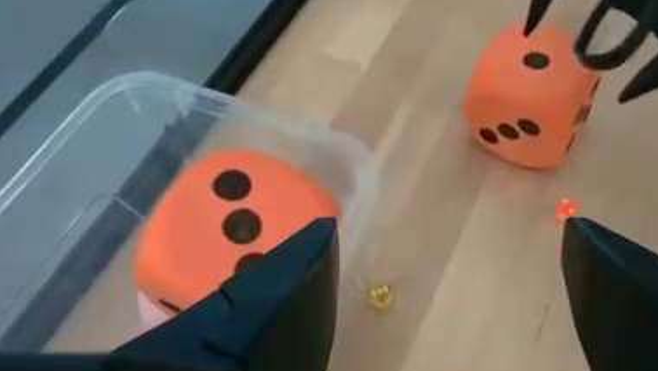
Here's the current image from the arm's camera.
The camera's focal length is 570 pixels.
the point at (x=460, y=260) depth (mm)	403
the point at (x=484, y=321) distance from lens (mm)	378
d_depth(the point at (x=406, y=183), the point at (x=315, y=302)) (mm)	354
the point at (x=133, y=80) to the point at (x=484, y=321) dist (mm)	271
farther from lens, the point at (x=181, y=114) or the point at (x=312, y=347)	point at (x=181, y=114)
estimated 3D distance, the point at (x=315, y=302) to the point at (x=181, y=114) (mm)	286
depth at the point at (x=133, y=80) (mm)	345
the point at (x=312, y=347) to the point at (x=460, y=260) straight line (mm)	330
